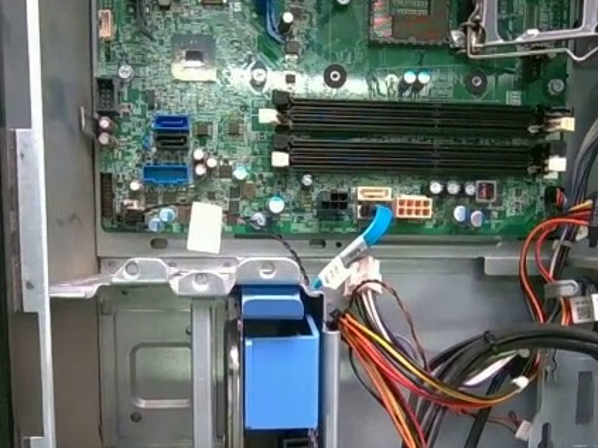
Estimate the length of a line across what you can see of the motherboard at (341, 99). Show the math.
Real span ~ 24.9 cm
Edges: (95, 99), (566, 99)
Apparent span = 566 - 95 = 471 px
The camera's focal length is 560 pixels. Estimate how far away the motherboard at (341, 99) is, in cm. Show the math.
Depth = focal length * real span / apparent span = 560 * 24.9 / 471 = 29.6 cm
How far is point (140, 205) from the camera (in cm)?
28.8
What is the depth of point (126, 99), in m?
0.28
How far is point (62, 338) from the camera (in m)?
0.24
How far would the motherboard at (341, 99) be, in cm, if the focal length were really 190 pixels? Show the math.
Depth = focal length * real span / apparent span = 190 * 24.9 / 471 = 10.0 cm
